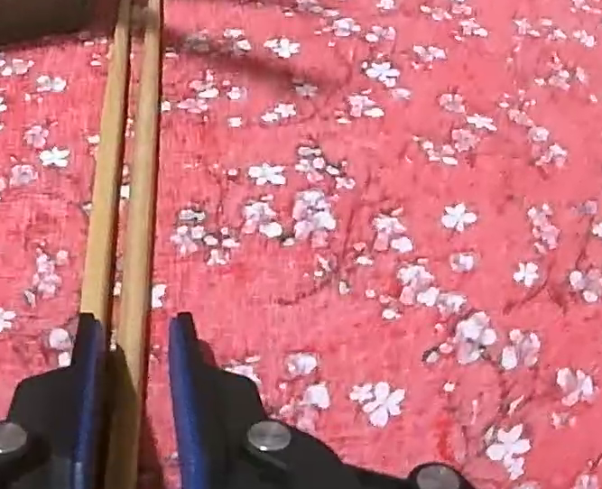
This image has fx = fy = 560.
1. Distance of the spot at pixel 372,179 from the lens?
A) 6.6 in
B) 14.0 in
A) 6.6 in
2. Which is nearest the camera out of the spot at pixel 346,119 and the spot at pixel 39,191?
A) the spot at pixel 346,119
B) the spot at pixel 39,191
B) the spot at pixel 39,191
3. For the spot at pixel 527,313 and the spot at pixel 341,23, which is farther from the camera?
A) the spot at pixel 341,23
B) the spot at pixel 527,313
A) the spot at pixel 341,23
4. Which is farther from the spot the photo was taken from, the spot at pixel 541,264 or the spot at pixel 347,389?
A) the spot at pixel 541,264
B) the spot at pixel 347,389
A) the spot at pixel 541,264
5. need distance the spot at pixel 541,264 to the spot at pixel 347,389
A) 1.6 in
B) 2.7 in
B) 2.7 in
